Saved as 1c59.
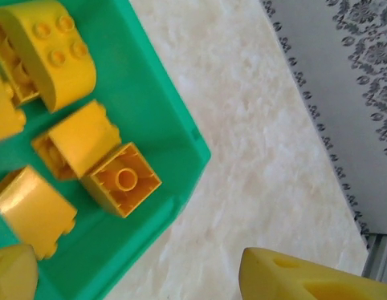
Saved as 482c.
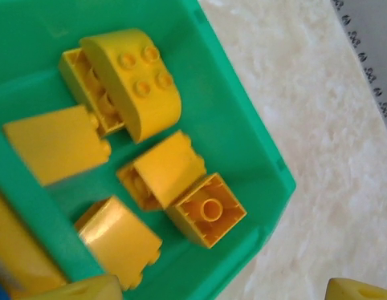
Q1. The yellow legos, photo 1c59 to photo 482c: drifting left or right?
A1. right

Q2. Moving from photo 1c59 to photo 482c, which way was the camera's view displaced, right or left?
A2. left

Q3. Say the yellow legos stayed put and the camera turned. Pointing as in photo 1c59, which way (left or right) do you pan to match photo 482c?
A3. left

